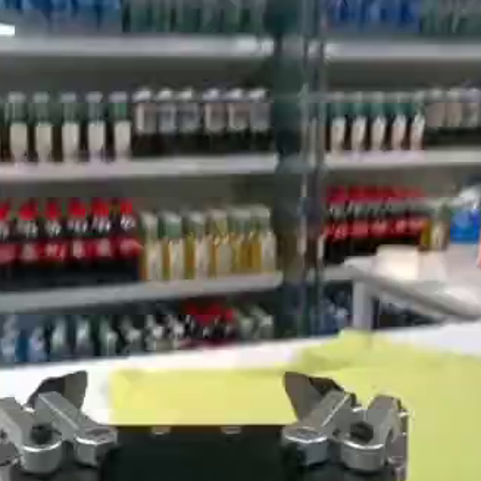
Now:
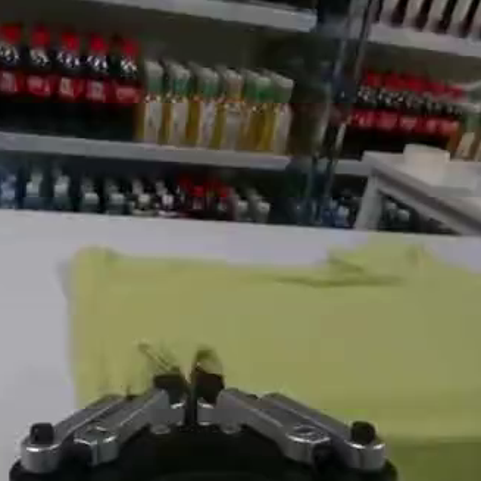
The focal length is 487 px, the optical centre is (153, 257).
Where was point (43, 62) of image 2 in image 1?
[57, 231]
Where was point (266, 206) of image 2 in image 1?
[270, 320]
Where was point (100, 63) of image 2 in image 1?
[104, 224]
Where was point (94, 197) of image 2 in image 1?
[113, 337]
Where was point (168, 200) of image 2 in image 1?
[179, 329]
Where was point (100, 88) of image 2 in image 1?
[107, 244]
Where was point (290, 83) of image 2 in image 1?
[267, 212]
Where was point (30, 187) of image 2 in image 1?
[55, 337]
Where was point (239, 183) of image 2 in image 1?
[241, 303]
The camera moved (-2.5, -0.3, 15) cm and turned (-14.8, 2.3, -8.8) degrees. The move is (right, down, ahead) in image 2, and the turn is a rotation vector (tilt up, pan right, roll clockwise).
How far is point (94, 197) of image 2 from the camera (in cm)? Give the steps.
Match in image 1: (113, 337)
Lens distortion: small
Without the rotation = (113, 337) rotated by (14.8, -2.3, 8.8) degrees = (91, 202)
Parallax in y = 202 - 197 = 5 px, too small to triangulate
Estimated depth ≈ 129.3 cm
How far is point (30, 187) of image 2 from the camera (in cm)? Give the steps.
Match in image 1: (55, 337)
Lens distortion: small
Without the rotation = (55, 337) rotated by (14.8, -2.3, 8.8) degrees = (34, 193)
Parallax in y = 193 - 187 = 6 px, too small to triangulate
Estimated depth ≈ 124.1 cm
